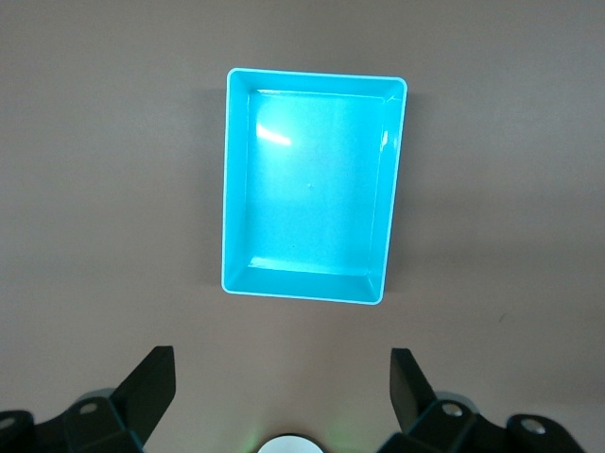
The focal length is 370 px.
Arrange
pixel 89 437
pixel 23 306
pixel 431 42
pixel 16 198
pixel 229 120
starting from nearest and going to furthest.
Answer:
pixel 89 437, pixel 229 120, pixel 431 42, pixel 16 198, pixel 23 306

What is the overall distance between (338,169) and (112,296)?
471 mm

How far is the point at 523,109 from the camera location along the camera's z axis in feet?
1.902

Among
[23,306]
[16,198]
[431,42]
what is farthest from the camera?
[23,306]

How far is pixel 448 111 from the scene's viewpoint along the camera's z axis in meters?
0.585

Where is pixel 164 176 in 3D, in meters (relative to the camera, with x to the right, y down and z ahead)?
(-0.239, -0.092, 0.622)

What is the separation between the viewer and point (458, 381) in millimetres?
680

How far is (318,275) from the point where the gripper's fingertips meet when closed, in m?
0.473

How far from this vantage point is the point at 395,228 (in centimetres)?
62.6

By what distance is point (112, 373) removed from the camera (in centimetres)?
70.3

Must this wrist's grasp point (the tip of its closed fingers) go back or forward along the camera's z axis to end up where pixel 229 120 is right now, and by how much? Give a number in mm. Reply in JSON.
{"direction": "forward", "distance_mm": 343}

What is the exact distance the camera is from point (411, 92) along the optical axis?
0.581 meters

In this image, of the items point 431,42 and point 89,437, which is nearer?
point 89,437

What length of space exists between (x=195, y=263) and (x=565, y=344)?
68.4 centimetres

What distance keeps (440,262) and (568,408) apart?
15.15 inches

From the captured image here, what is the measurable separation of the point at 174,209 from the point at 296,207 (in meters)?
0.212

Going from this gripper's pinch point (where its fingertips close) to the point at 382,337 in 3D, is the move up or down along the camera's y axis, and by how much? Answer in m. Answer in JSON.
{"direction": "down", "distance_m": 0.133}

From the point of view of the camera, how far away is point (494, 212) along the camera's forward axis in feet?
2.014

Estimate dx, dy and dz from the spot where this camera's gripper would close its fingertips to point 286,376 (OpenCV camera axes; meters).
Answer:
(-0.025, 0.213, 0.526)

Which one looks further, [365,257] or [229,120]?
[365,257]

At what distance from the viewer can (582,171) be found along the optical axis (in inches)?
23.42

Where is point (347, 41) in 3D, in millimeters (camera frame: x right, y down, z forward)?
(65, -295, 569)

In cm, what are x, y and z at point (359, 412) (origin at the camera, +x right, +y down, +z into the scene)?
(10.4, 35.1, 70.1)

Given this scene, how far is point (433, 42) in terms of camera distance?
56.5 cm

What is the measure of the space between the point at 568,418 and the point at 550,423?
79.1 centimetres

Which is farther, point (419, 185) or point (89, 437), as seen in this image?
point (419, 185)

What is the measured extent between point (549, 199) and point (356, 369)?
1.467 feet
